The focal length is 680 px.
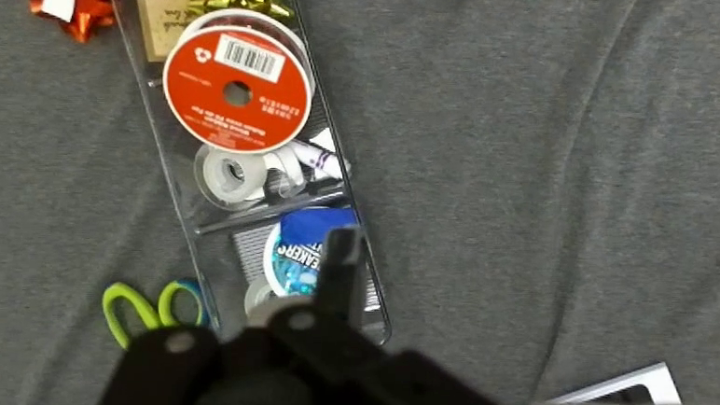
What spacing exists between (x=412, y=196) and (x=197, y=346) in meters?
0.418

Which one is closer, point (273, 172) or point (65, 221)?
point (273, 172)

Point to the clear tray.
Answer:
(250, 245)

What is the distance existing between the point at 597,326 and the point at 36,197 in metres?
0.464

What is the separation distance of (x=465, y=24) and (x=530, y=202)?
141 mm

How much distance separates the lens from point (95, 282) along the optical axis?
58.9 centimetres

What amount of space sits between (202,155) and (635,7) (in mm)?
334

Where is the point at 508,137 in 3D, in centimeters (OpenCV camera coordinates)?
(11.1, -4.8, 50.1)

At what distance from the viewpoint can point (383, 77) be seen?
51.6 centimetres

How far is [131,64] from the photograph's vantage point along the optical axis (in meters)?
0.539

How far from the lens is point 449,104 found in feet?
1.666

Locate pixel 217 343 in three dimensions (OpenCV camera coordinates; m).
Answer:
(-0.023, 0.023, 0.115)

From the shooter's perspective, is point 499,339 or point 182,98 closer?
point 182,98

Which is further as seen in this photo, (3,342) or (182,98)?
(3,342)

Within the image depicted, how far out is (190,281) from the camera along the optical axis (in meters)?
0.568

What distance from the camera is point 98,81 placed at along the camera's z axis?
1.872 feet

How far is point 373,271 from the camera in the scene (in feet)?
1.725

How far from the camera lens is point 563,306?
51.1cm
